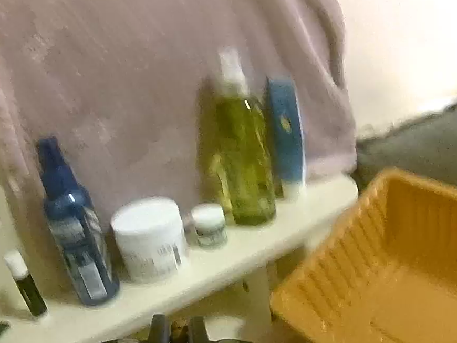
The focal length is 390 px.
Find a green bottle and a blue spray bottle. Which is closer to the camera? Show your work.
Green bottle: at (243, 162), depth ~ 37.0 cm
Blue spray bottle: at (69, 210), depth ~ 30.2 cm
Comparison: 30.2 < 37.0
Answer: blue spray bottle
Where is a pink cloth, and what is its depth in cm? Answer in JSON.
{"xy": [98, 10], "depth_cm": 29.6}
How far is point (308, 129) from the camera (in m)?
0.45
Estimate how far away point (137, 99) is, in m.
0.34
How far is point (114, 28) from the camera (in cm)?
30.8
